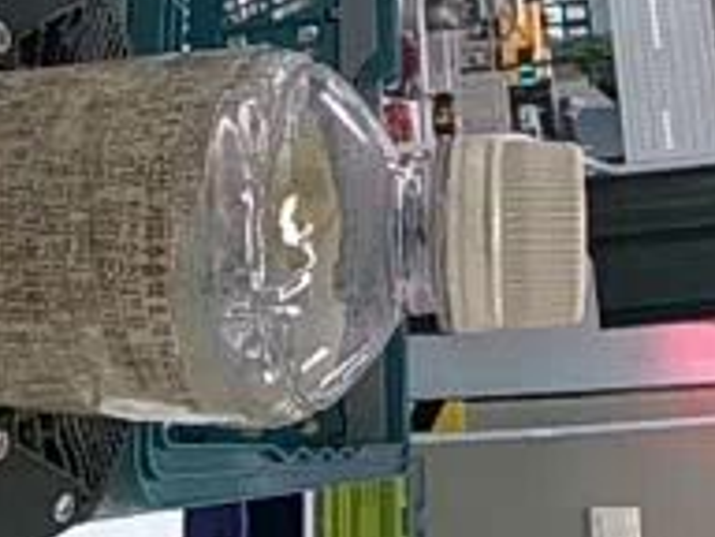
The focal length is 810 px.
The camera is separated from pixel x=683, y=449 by 2015 mm.
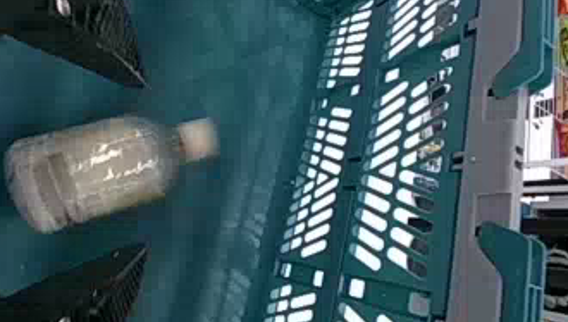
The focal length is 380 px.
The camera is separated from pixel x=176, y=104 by 354 mm.
